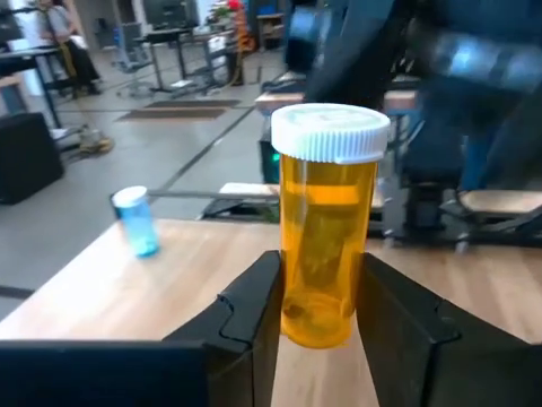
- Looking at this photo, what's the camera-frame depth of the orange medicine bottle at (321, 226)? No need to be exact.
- 0.1 m
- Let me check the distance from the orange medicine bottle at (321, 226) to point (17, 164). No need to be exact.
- 3.6 m
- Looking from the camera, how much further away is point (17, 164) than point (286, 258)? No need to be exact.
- 2.9 m
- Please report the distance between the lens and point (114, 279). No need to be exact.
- 0.3 m
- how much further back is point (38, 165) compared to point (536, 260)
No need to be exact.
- 2.7 m
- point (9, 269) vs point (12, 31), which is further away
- point (12, 31)
